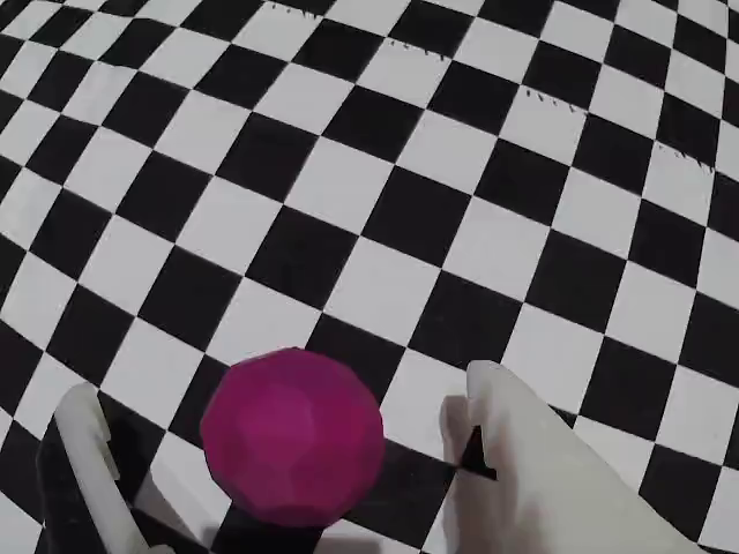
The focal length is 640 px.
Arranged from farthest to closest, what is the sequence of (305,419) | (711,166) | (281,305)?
(711,166)
(281,305)
(305,419)

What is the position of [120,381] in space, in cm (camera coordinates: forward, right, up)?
(12.8, -6.7, -2.5)

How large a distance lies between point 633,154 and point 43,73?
0.18m

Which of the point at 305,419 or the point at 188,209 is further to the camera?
the point at 188,209

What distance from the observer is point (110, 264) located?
0.14 m

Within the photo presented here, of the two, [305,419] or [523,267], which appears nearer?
[305,419]

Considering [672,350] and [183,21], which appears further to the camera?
[183,21]

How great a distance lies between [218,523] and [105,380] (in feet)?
0.14

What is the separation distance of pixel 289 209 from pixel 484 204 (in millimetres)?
46

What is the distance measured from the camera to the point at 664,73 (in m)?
0.17

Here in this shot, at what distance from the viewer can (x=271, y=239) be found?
142 millimetres

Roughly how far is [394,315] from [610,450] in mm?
56

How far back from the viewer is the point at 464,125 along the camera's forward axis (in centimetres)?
15.7

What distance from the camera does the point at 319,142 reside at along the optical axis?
15.2 cm

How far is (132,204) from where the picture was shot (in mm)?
143

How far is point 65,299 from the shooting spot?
133mm

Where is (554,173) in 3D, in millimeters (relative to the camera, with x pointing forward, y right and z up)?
(153, 35, 24)

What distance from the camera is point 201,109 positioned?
154mm

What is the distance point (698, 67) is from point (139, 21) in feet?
0.58

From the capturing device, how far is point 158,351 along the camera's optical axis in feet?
0.43

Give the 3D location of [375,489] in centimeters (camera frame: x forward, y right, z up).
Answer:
(12.3, -0.8, -4.5)

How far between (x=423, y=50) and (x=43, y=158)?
113 mm

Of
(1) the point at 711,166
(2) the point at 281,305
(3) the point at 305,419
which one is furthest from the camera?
(1) the point at 711,166
